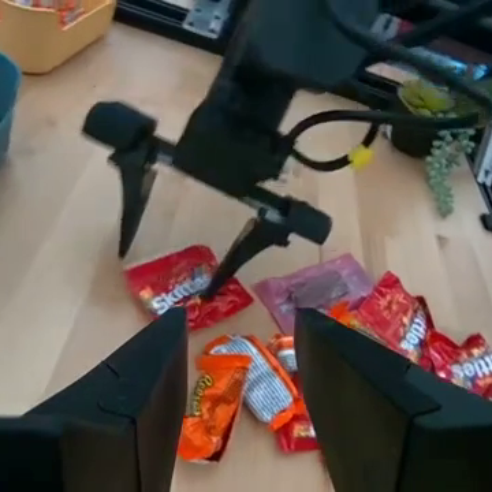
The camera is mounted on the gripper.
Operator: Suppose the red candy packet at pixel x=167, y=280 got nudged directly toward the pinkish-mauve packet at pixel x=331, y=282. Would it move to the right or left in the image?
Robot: right
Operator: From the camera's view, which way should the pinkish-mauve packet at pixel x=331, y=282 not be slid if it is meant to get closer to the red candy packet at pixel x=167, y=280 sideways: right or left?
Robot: right
